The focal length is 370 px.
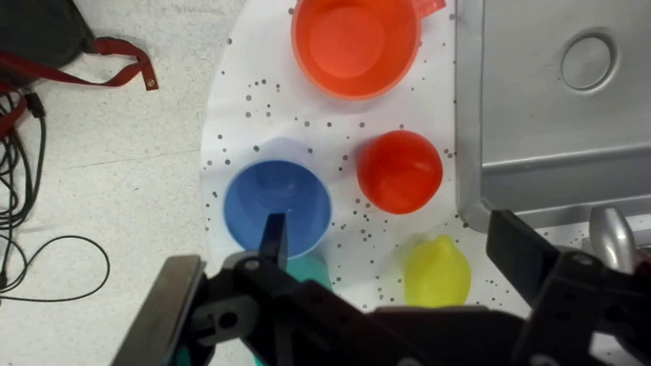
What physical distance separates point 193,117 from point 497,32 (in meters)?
0.64

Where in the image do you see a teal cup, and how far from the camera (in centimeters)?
(311, 270), 22.2 centimeters

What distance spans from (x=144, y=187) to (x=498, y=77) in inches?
29.65

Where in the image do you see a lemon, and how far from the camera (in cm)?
(437, 274), 21.1 cm

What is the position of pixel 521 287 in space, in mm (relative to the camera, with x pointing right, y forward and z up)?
(72, 137, -38)

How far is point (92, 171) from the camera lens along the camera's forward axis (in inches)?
31.42

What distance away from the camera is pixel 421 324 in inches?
3.59

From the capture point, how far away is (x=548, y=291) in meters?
0.09

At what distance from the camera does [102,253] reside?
2.813 ft

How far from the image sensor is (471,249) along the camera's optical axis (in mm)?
243

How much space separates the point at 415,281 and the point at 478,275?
60 millimetres

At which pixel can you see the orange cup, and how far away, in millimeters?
(353, 49), 204 millimeters

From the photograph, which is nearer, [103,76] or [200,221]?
[103,76]

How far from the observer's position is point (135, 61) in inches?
28.91

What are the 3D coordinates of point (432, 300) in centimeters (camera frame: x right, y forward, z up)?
(6.2, 21.3, -6.7)

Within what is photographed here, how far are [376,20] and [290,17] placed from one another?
1.82 inches

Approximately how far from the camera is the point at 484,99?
0.914 feet

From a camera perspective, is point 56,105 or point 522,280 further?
point 56,105

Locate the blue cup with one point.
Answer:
(277,196)

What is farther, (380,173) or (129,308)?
(129,308)

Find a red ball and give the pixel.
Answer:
(400, 172)

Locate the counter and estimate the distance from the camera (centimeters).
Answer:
[386,114], 21.6 centimeters

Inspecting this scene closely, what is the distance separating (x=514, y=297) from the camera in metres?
0.26
